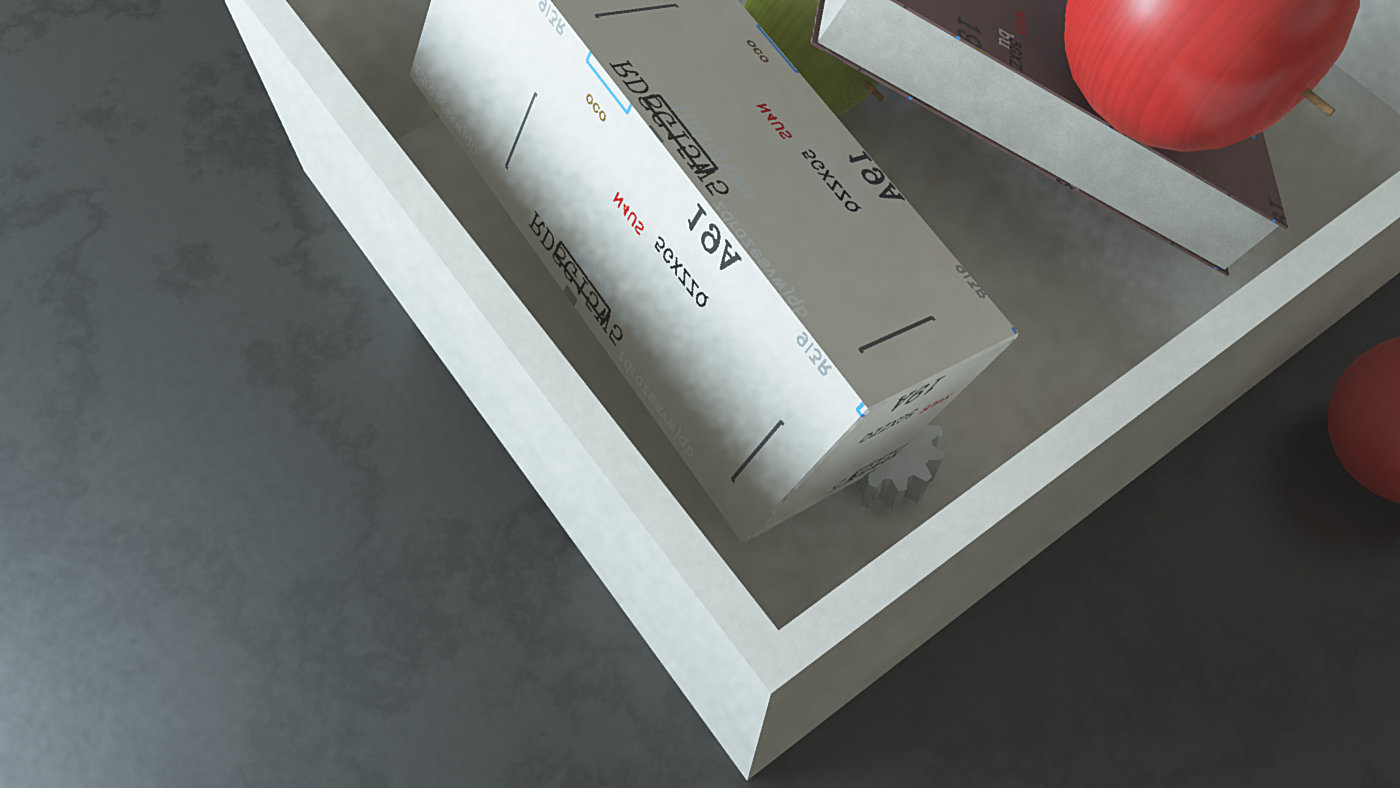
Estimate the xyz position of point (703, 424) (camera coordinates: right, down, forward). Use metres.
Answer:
(0.001, 0.009, 0.347)

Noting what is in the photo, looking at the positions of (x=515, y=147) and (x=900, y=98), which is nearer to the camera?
(x=515, y=147)

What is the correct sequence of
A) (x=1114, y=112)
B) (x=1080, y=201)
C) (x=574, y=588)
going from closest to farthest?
(x=1114, y=112) < (x=574, y=588) < (x=1080, y=201)

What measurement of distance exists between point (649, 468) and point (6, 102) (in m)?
0.378

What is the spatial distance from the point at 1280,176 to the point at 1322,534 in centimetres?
15.7

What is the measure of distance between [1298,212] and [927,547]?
0.290 meters

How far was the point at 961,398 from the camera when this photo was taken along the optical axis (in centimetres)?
42.9

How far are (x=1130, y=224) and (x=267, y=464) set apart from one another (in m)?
0.345

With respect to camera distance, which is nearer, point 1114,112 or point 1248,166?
point 1114,112

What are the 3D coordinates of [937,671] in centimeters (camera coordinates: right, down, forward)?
(7.9, 9.2, 38.5)

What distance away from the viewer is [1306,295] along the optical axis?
32.6 centimetres

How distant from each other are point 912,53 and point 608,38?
103 millimetres

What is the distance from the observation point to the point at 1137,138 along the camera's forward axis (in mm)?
365

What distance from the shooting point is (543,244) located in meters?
0.379

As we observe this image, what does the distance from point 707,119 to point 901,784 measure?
0.707 ft

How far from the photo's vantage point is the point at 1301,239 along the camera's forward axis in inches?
18.22

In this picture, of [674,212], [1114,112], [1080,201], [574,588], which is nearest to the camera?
[674,212]

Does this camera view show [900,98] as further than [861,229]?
Yes

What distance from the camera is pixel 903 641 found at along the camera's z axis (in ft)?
1.143

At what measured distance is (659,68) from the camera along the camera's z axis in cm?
34.1

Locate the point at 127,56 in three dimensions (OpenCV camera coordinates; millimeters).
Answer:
(-250, -147, 506)

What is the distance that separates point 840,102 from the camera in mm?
459

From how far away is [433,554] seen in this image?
15.83 inches
